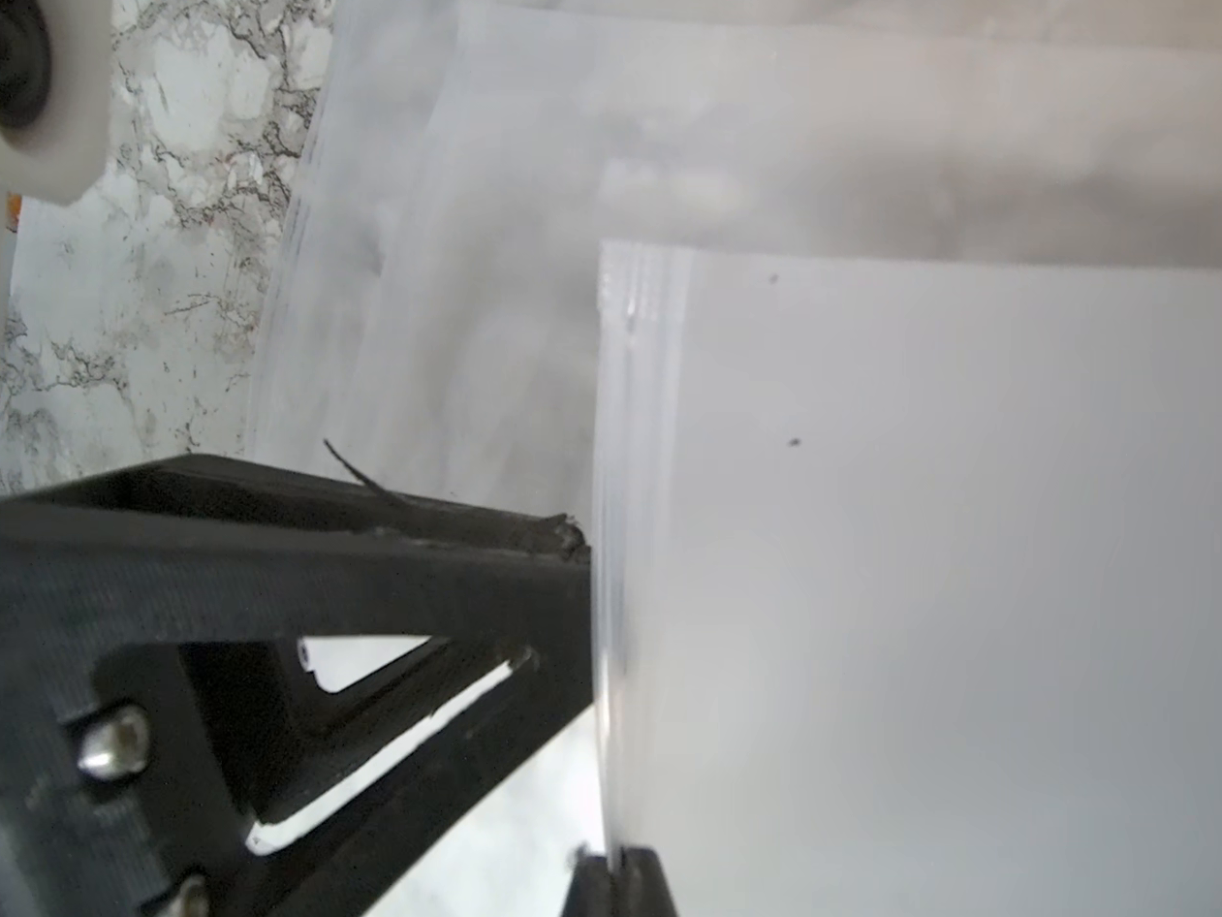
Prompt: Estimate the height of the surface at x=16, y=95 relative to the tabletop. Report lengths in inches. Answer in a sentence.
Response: Its height is 4.5 inches.

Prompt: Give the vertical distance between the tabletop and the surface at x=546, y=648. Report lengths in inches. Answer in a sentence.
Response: It's 2.1 inches up.

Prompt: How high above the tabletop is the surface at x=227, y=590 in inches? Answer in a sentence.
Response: Its height is 3.9 inches.

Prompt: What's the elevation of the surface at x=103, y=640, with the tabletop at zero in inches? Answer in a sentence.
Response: It's 4.3 inches up.

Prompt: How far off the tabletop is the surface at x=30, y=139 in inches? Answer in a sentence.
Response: Its height is 4.4 inches.

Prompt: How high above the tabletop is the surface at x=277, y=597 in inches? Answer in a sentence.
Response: It's 3.7 inches up.

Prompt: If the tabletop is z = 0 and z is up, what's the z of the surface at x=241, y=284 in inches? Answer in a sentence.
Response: Its height is 0.0 inches.

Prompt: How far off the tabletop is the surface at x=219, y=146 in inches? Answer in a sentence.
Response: Its height is 0.0 inches.

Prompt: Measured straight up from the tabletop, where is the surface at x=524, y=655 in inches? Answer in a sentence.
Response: It's 2.2 inches up.

